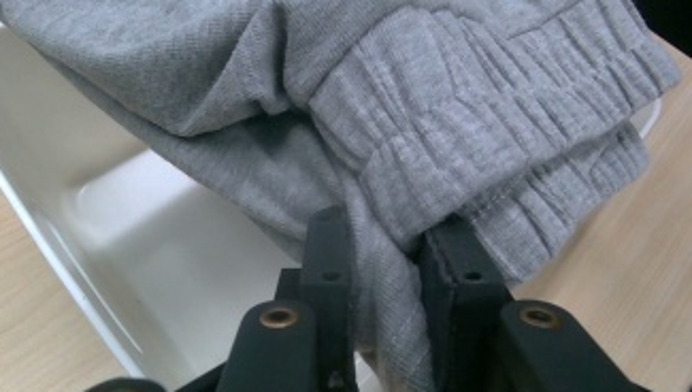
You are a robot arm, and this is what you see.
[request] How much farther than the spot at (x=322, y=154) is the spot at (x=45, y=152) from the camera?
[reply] 0.113 m
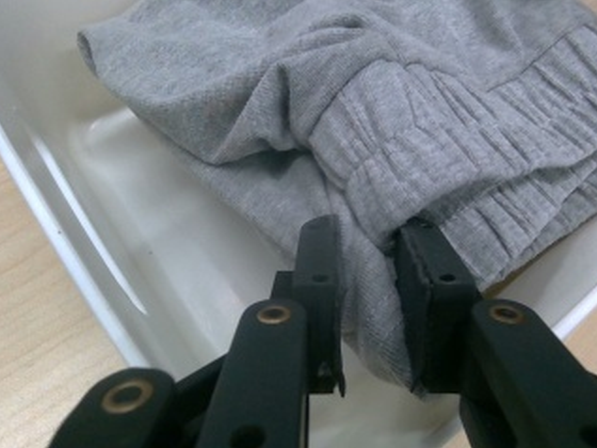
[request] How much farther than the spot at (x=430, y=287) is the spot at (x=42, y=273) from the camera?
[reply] 0.102 m
